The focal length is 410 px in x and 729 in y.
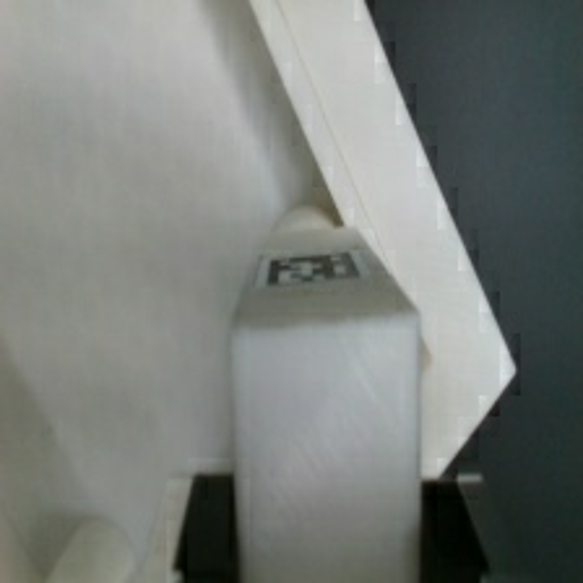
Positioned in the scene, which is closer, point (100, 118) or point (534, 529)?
point (100, 118)

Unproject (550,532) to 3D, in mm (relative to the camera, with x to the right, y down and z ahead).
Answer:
(104, 56, 168)

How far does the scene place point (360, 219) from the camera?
4.93 inches

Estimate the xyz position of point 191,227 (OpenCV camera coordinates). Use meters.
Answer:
(-0.038, -0.012, 0.150)

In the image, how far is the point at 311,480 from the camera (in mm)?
65

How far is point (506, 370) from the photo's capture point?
132mm

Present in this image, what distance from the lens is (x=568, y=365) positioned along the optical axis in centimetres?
16.0

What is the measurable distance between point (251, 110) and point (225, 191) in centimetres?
1.9

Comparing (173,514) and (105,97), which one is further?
(105,97)

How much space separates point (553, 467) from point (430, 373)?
73 millimetres

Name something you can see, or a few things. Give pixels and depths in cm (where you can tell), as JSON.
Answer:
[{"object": "panel", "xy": [131, 235], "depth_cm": 15.1}, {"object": "leg", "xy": [326, 391]}]

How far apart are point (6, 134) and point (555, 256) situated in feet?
0.671

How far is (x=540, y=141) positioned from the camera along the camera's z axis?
0.494 feet

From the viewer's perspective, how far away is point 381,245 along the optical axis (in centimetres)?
12.6

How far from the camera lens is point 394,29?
0.480 ft

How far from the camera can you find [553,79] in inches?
5.83

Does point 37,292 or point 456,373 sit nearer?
point 456,373

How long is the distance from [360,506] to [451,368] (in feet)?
0.251
